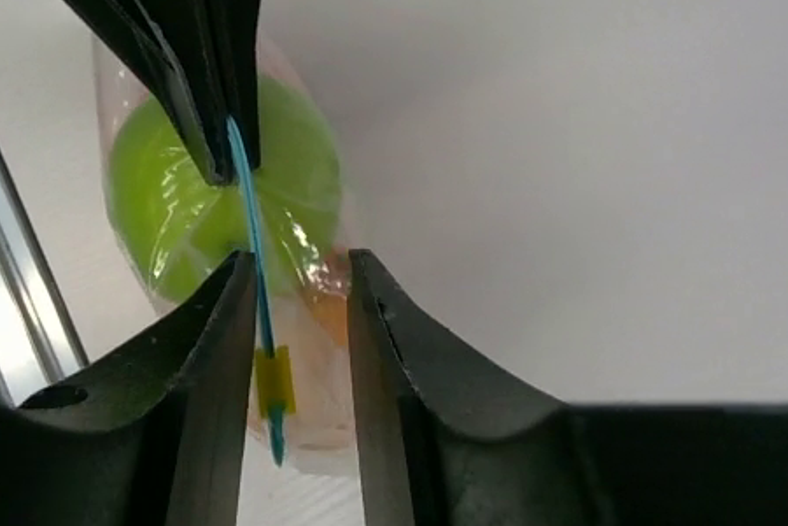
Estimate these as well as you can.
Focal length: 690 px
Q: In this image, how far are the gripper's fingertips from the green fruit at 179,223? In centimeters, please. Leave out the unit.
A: 5.8
